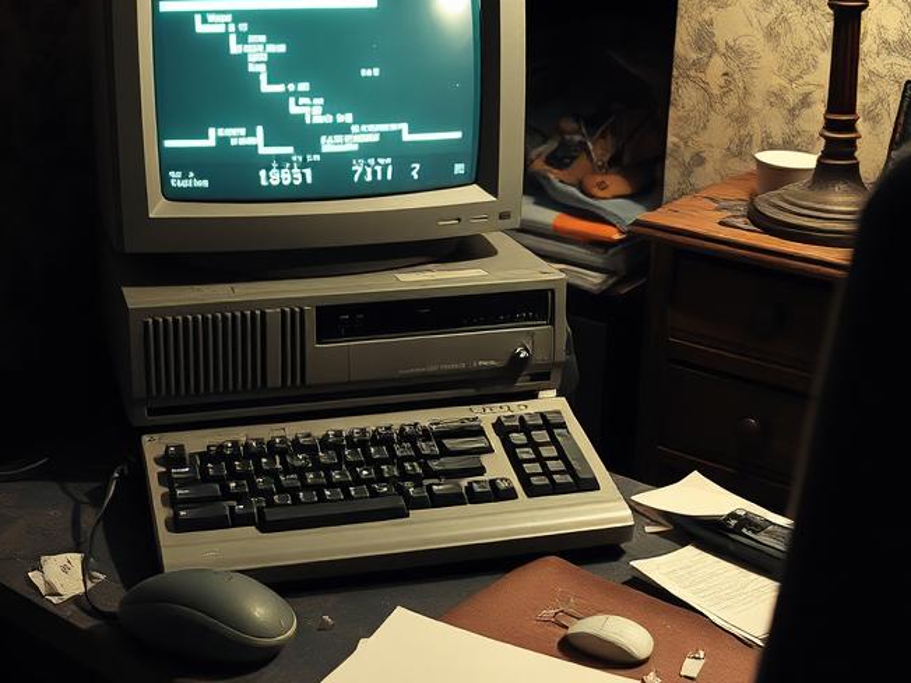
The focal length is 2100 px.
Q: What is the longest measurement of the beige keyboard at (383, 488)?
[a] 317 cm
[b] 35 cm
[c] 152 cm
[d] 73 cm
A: [b] 35 cm
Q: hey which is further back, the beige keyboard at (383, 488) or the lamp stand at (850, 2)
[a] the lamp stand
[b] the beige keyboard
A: [a] the lamp stand
